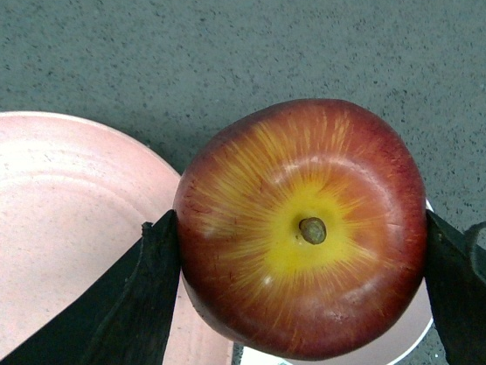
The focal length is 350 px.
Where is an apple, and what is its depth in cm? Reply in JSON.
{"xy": [298, 205], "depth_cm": 8.8}
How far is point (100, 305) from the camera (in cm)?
6.5
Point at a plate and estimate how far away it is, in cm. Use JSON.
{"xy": [73, 187], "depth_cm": 20.8}
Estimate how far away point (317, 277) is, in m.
0.09
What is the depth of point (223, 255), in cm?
8.7
